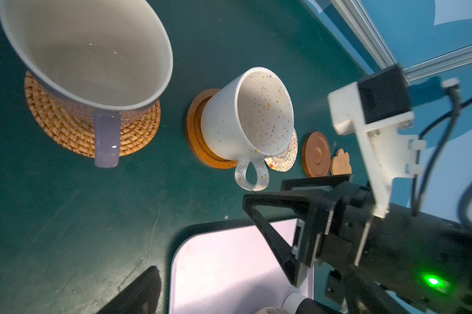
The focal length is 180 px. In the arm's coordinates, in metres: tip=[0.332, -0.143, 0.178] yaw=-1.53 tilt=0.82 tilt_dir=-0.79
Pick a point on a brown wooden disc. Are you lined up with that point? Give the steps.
Brown wooden disc: pixel (199, 147)
Spot straight below the gripper: (163, 219)
Gap right in the picture ≈ 0.038 m
Gap up in the picture ≈ 0.084 m
Picture right, in the arm's axes = (cos(yaw), sin(yaw)) = (cos(-1.53), sin(-1.53)) = (0.041, -0.999)
Picture up, in the arm's axes = (-sin(yaw), cos(yaw)) = (0.999, 0.041)
Move = gap right × picture right + gap up × picture up = 0.038 × (0.041, -0.999) + 0.084 × (0.999, 0.041) = (0.085, -0.035) m
New position = tip + move = (0.332, -0.143) + (0.085, -0.035) = (0.417, -0.178) m
Length of the move = √(0.085² + (-0.035)²) = 0.092 m
Lined up (within 0.02 m)? 0.092 ≥ 0.02, so no
